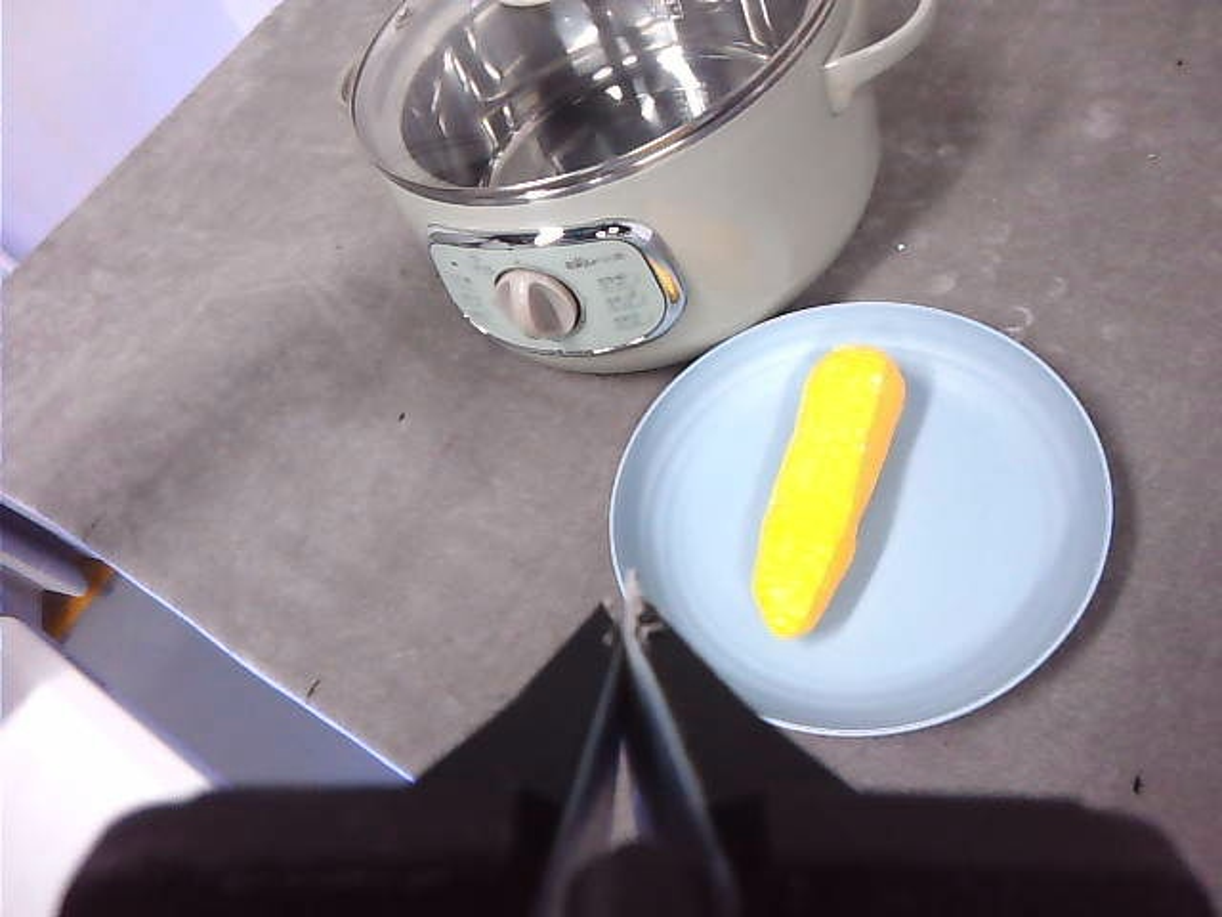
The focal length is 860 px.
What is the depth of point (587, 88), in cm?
50.1
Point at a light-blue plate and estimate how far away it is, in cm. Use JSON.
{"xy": [986, 526], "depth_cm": 34.9}
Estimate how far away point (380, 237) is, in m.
0.594
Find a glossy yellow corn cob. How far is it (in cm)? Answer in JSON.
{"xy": [850, 409], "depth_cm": 35.6}
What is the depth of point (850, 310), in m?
0.404
